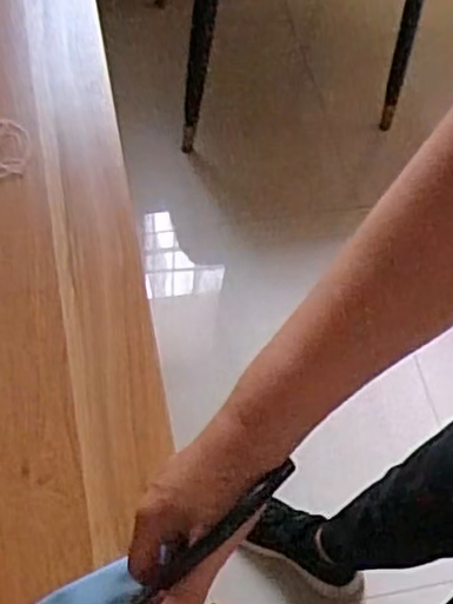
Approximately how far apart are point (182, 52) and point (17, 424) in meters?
1.47

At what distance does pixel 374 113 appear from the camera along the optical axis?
75.81 inches

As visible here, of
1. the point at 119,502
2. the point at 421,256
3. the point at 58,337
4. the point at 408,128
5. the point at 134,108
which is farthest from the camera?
the point at 408,128

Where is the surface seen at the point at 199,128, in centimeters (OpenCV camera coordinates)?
(-6.5, -39.7, 182.2)

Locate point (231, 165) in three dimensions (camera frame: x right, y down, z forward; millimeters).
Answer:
(10, -328, 1904)

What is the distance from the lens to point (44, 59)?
0.71 m

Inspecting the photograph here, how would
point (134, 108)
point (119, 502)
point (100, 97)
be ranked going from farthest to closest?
1. point (134, 108)
2. point (100, 97)
3. point (119, 502)

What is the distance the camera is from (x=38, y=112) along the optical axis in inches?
26.39

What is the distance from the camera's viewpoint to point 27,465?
0.50 m

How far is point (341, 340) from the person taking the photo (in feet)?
1.24

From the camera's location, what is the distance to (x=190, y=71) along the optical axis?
1878mm

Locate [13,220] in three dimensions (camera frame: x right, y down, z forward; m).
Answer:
(-0.171, -0.064, 0.608)

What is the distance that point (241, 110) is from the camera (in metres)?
1.84

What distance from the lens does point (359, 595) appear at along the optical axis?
1.22 metres

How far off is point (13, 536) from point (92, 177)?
0.31m

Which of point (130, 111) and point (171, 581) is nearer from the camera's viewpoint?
point (171, 581)

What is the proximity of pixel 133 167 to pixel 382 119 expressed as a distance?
0.64 metres

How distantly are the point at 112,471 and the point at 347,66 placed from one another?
1.53 m

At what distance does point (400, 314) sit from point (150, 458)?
0.697ft

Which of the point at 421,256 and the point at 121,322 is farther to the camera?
the point at 121,322

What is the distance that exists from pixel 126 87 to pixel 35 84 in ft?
3.73

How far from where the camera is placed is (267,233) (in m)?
1.98

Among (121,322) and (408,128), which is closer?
(121,322)
